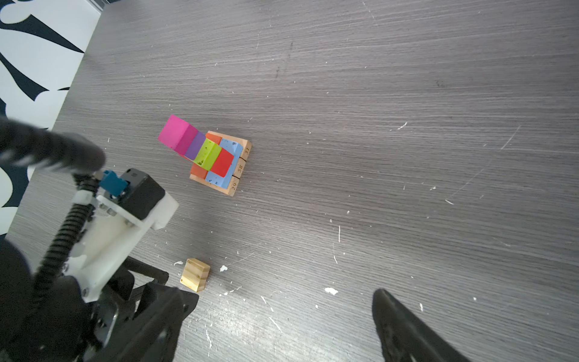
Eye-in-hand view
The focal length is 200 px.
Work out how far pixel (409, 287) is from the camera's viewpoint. 19.5 centimeters
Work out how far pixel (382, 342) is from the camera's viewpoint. 8.5 centimeters
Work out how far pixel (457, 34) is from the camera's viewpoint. 23.8 centimeters
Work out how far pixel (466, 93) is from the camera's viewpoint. 21.9 centimeters
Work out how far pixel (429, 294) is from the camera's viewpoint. 18.8 centimeters
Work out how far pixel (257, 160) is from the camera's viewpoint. 28.8 centimeters
